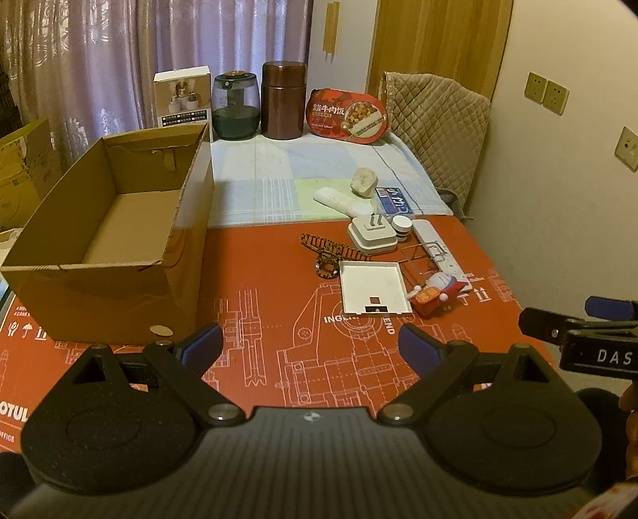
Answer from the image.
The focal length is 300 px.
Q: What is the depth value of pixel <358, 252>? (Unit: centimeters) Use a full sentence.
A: Pixel <358, 252> has a depth from the camera of 43cm.
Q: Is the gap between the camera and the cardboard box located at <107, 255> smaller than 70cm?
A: yes
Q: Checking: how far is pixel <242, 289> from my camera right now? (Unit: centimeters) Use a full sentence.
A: From the lens, pixel <242, 289> is about 36cm away.
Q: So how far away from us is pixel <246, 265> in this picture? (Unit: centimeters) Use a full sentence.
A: Pixel <246, 265> sits 39cm from the camera.
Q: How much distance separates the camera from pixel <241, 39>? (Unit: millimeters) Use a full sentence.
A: Pixel <241, 39> appears at a camera distance of 1164mm.
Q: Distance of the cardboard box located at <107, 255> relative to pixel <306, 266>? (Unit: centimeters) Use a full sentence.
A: From pixel <306, 266> to the cardboard box located at <107, 255> it is 30cm.
